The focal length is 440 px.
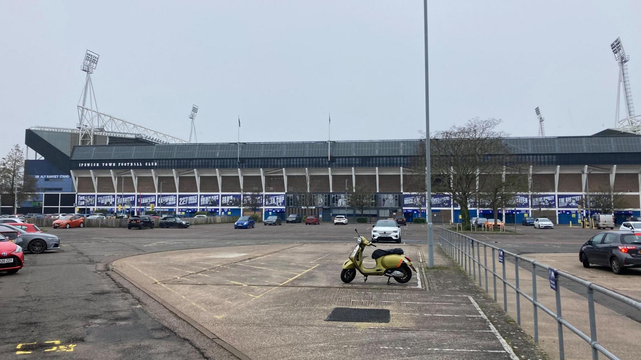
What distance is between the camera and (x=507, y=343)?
686 cm

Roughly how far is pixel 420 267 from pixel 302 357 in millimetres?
10713

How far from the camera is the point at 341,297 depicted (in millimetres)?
10570

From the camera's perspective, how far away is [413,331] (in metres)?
7.64

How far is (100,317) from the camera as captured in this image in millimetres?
8500

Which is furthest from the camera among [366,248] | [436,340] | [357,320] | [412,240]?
[412,240]

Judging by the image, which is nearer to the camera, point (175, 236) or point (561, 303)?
point (561, 303)

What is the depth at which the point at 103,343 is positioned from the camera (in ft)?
22.4

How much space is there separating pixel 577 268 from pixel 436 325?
11.0 m

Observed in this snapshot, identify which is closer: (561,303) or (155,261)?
(561,303)

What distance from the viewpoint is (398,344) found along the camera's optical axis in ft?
22.5

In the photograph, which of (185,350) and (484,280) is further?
(484,280)

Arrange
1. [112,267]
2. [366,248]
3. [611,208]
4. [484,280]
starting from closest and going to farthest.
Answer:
[484,280] → [112,267] → [366,248] → [611,208]

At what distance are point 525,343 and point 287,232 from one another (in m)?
38.5

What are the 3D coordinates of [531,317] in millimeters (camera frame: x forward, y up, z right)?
(8266, -2573, 3926)

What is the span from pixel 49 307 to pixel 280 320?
16.4ft

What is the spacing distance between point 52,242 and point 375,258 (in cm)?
1684

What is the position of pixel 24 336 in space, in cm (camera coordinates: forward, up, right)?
(716, -253, -477)

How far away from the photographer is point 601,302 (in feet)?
14.7

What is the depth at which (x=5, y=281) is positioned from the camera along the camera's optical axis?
12.5m

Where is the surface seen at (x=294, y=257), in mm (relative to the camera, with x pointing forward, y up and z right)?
(19375, -3395, -1114)

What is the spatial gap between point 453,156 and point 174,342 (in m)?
46.2

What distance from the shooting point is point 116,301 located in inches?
394
